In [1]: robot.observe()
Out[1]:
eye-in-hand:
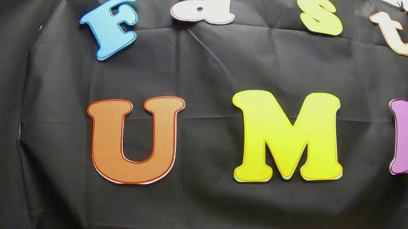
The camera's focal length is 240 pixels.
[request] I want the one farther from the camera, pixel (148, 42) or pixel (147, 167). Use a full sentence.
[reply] Of pixel (148, 42) and pixel (147, 167), the camera is farther from pixel (148, 42).
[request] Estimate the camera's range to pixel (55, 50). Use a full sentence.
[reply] Pixel (55, 50) lies at roughly 718 mm from the camera.
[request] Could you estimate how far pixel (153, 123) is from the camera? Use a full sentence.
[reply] The camera's distance to pixel (153, 123) comes out to 667 mm.
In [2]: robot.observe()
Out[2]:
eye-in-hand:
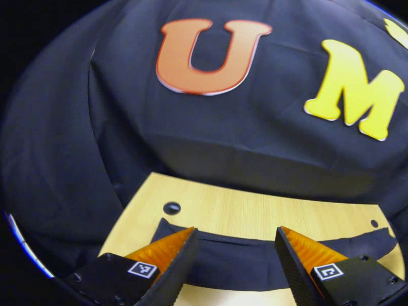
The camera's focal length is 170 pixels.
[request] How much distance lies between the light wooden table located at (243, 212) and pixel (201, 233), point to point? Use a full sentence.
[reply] The estimated distance from pixel (201, 233) to the light wooden table located at (243, 212) is 150 mm.
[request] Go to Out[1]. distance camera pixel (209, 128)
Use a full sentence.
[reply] The camera is separated from pixel (209, 128) by 659 mm.
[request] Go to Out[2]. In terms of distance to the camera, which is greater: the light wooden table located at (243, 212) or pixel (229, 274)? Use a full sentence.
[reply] Between the light wooden table located at (243, 212) and pixel (229, 274), the one lying at greater depth is the light wooden table located at (243, 212).
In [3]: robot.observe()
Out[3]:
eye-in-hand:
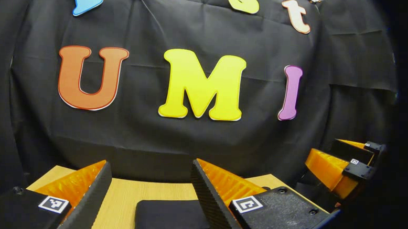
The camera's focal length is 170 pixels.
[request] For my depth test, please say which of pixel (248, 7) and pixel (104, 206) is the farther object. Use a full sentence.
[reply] Between pixel (248, 7) and pixel (104, 206), the object deeper in the scene is pixel (248, 7).
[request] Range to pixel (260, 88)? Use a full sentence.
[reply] Pixel (260, 88) appears at a camera distance of 694 mm.
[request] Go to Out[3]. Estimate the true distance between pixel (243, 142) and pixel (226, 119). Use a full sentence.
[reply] The real-world distance between pixel (243, 142) and pixel (226, 119) is approximately 148 mm.
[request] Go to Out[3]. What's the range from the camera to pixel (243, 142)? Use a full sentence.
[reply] Seen from the camera, pixel (243, 142) lies at a depth of 699 mm.
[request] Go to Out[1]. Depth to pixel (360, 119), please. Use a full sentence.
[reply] Pixel (360, 119) appears at a camera distance of 646 mm.
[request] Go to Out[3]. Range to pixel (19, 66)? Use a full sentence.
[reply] Judging by eye, pixel (19, 66) is 334 mm from the camera.
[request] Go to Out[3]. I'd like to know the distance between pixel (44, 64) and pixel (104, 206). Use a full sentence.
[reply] Pixel (44, 64) and pixel (104, 206) sit about 651 mm from each other.
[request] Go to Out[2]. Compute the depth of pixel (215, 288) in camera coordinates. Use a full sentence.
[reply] Seen from the camera, pixel (215, 288) lies at a depth of 218 mm.
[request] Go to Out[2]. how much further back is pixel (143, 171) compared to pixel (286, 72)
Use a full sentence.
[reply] The extra depth of pixel (143, 171) over pixel (286, 72) is 287 mm.
